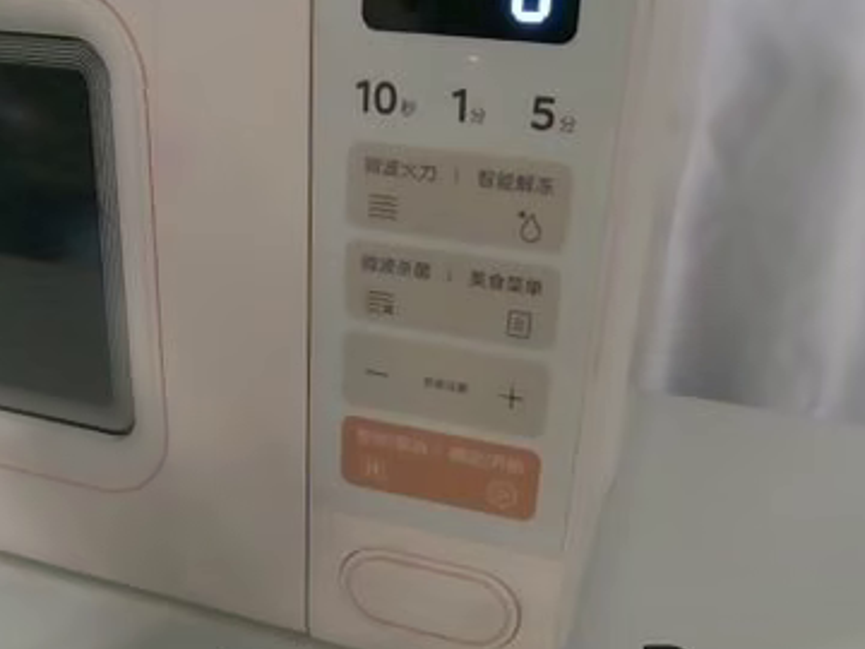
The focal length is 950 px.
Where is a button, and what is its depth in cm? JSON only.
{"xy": [433, 592], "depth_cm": 28.9}
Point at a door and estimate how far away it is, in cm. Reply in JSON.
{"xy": [205, 145], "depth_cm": 25.8}
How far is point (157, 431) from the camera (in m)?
0.302
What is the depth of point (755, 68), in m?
0.535
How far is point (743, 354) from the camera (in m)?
0.595
